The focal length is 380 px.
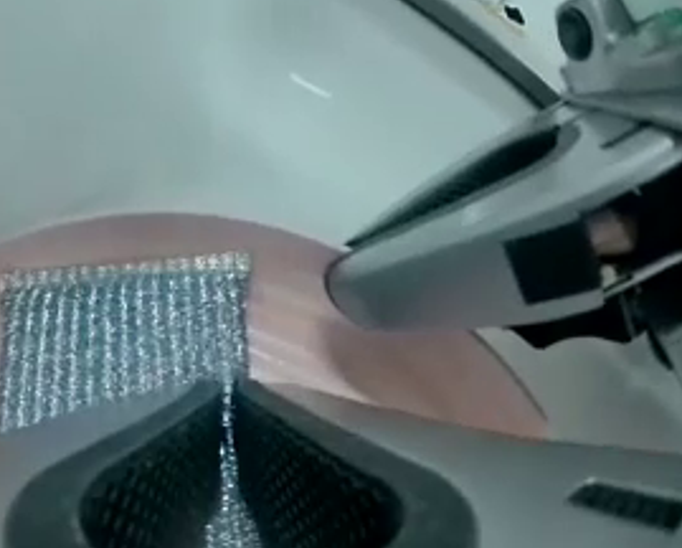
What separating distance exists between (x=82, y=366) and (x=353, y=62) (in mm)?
181

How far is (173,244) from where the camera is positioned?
0.123m

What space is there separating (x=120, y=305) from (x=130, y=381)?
26mm

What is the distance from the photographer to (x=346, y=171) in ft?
0.632

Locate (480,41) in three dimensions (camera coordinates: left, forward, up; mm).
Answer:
(-75, 172, 109)

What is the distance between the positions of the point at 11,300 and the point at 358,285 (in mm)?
114

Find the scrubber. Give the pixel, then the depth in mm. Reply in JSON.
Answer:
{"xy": [120, 343], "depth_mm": 114}

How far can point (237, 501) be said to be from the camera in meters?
0.116

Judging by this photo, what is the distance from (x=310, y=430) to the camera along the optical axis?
0.092 meters

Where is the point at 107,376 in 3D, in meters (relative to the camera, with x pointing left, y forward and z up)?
(0.073, 0.109, -0.037)

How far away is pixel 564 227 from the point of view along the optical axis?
0.084 metres

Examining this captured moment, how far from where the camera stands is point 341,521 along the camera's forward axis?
0.083 meters

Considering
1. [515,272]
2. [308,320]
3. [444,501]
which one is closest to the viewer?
[444,501]

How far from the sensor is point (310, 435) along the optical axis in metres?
0.090

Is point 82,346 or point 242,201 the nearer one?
point 82,346

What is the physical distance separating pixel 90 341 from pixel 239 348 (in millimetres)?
51

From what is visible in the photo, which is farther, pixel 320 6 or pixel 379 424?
pixel 320 6

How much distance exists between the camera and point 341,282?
0.119 meters
